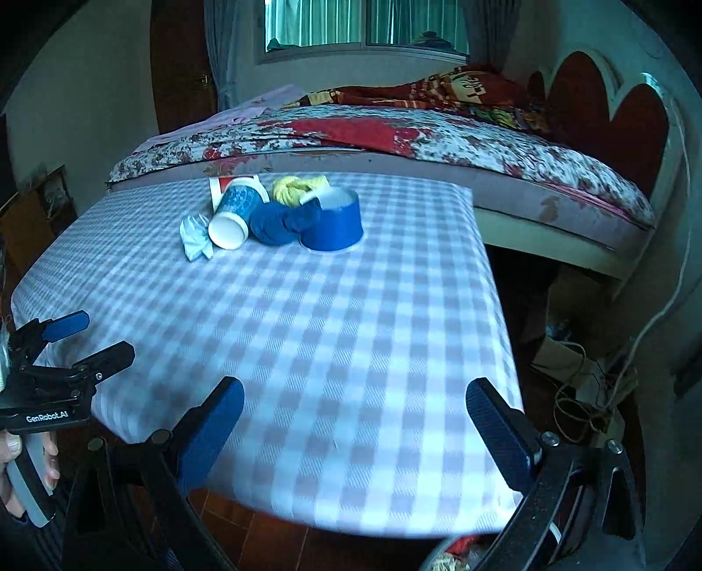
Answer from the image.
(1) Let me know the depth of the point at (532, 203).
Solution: about 51.2cm
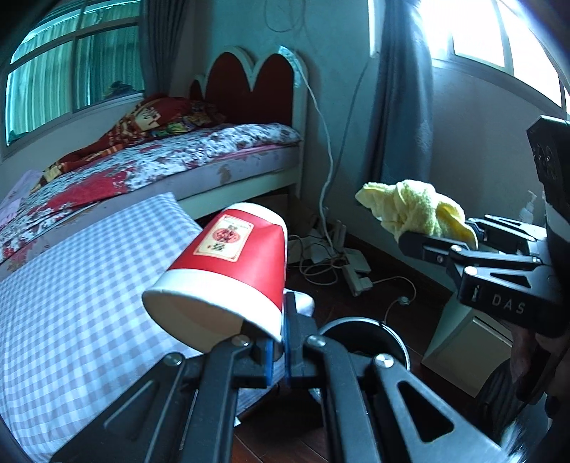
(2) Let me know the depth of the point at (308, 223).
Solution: about 99.0cm
